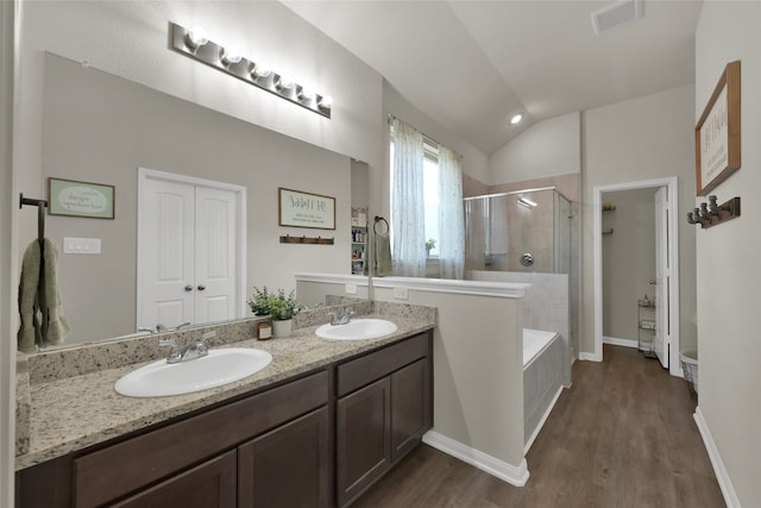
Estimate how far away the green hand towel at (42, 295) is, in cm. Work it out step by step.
Edges: (37, 238), (37, 349)
True size: about 31.2 cm
Size in the image = 349 - 238 = 111 px
Focal length: about 320 px
Depth = focal length * true size / size in the image = 320 * 31.2 / 111 = 89.9 cm
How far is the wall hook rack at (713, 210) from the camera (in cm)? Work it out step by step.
Edges: (686, 220), (740, 201)
True size: about 31.8 cm
Size in the image = sqrt((740 - 686)^2 + (220 - 201)^2) = 57 px
Depth = focal length * true size / size in the image = 320 * 31.8 / 57 = 178.5 cm
